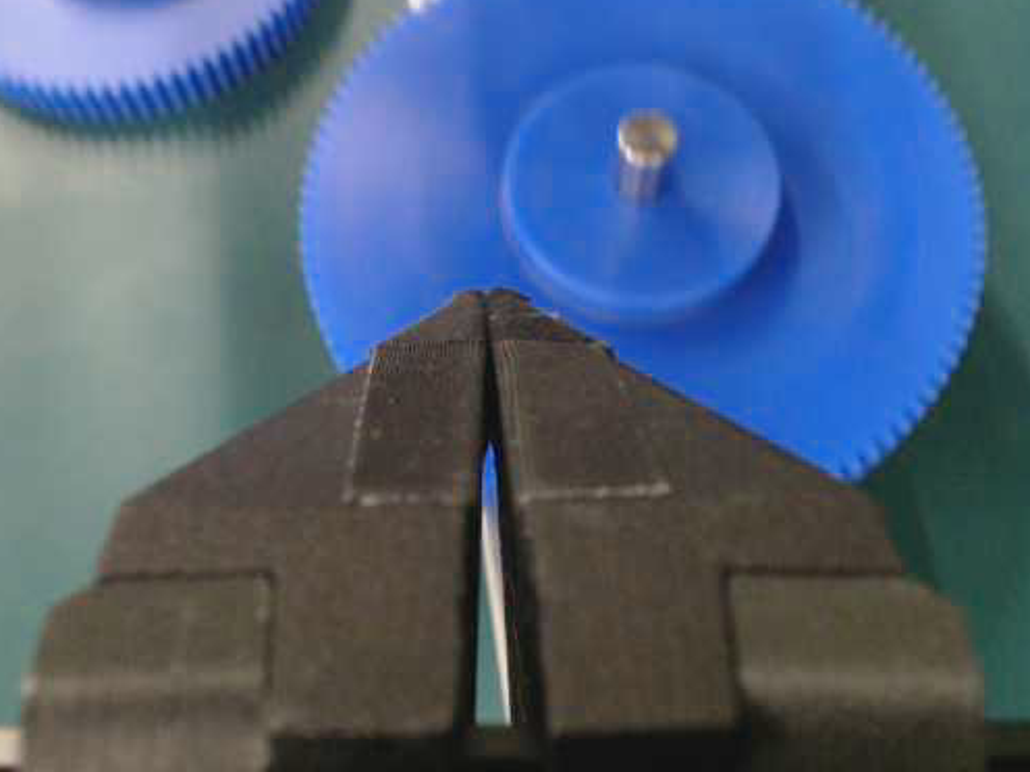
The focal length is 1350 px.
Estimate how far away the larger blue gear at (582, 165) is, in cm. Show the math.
Real span ≈ 14.2 cm
Endpoints: (328, 109), (985, 255)
Span in pixels = √((985 − 328)² + (255 − 109)²) = 673 px
Distance from the camera = focal length × real span / span in pixels = 1350 × 14.2 / 673 = 28.5 cm
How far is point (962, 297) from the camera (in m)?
0.273
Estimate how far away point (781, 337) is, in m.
0.273
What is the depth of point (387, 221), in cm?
28.5
